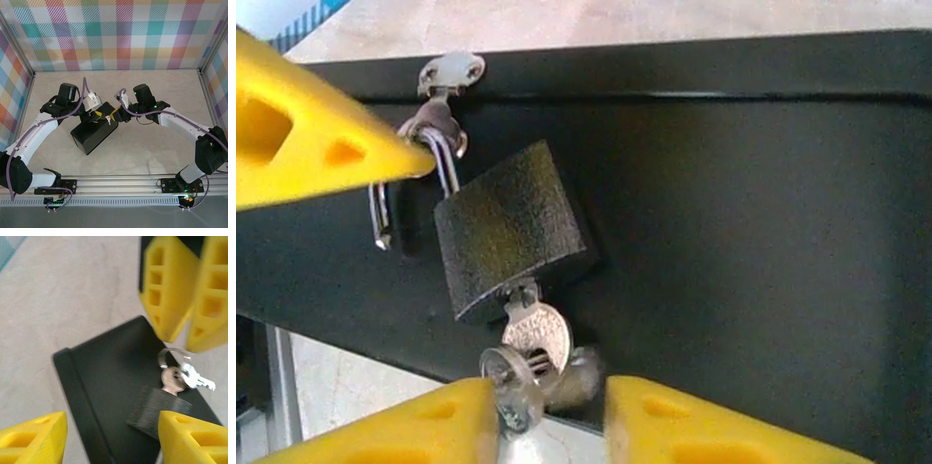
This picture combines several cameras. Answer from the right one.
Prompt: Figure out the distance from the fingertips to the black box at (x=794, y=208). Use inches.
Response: Close to 2.2 inches.

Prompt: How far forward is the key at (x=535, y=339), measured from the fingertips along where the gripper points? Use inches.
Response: Roughly 0.8 inches ahead of the tips.

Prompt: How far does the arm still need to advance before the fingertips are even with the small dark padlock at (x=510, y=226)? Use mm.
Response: 39 millimeters or so.

